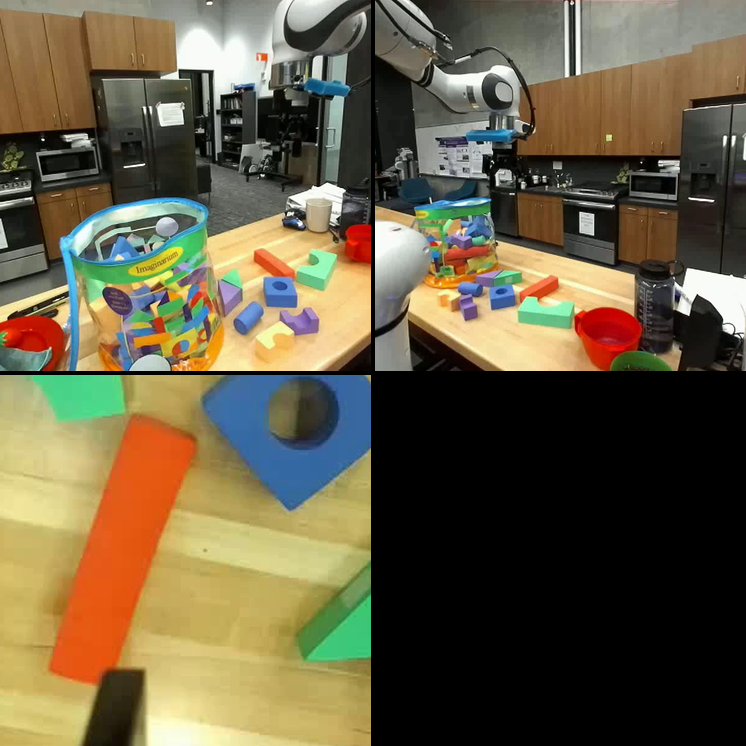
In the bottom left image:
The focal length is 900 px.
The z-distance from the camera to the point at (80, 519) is 52.5 cm.
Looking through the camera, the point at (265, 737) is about 56.5 cm away.
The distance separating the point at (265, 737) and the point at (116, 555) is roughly 16.2 cm.
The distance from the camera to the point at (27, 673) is 55.1 cm.
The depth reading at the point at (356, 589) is 51.6 cm.
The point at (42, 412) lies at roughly 50.8 cm from the camera.
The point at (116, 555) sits 49.3 cm from the camera.
